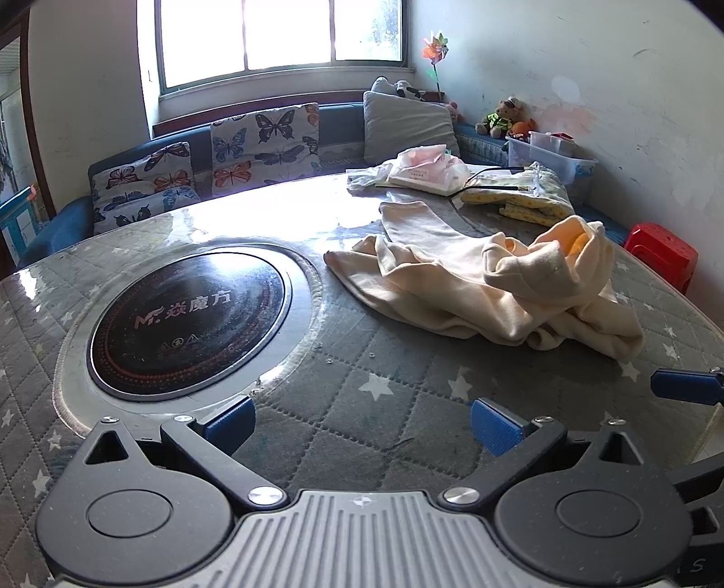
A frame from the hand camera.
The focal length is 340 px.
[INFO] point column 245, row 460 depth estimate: 19 cm
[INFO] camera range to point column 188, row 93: 179 cm
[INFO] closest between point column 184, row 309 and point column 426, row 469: point column 426, row 469
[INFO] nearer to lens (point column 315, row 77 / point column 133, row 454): point column 133, row 454
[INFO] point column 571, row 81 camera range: 117 cm
